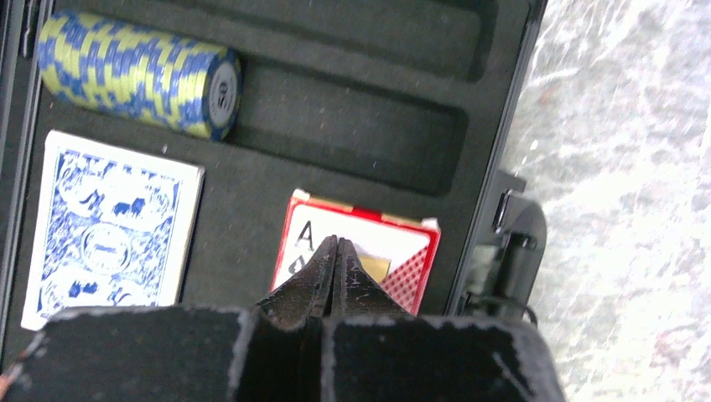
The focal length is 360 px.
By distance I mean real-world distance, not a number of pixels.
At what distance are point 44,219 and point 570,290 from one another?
0.281 meters

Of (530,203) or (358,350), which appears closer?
(358,350)

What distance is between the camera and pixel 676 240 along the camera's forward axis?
0.720ft

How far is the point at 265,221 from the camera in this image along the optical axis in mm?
162

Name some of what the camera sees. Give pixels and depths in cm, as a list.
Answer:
- red card box (412, 264): 15.6 cm
- open case (352, 143): 18.0 cm

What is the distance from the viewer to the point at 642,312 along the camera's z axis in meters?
0.225

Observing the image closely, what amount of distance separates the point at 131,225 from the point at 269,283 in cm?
6.5

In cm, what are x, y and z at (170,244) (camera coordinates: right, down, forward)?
(-8.0, 1.8, 15.7)

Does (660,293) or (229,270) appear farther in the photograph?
(660,293)

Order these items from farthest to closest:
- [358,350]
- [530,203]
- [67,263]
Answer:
[530,203] → [67,263] → [358,350]

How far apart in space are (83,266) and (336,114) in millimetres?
134

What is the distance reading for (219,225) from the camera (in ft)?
0.530

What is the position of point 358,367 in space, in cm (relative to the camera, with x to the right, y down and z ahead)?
(0.0, 1.4, 3.1)

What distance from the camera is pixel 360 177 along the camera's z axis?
0.169m

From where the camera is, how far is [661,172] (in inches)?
8.44

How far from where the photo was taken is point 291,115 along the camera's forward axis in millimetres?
178

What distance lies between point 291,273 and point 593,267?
18.6cm

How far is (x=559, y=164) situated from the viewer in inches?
8.40
